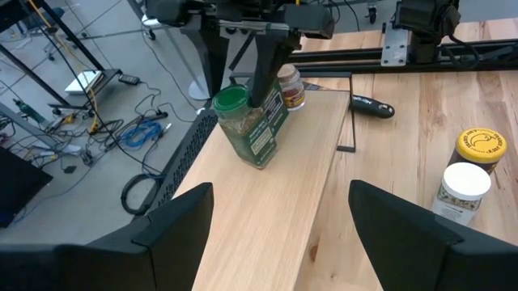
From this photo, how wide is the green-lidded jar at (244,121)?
about 5.1 centimetres

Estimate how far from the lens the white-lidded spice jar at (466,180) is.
about 30.2 centimetres

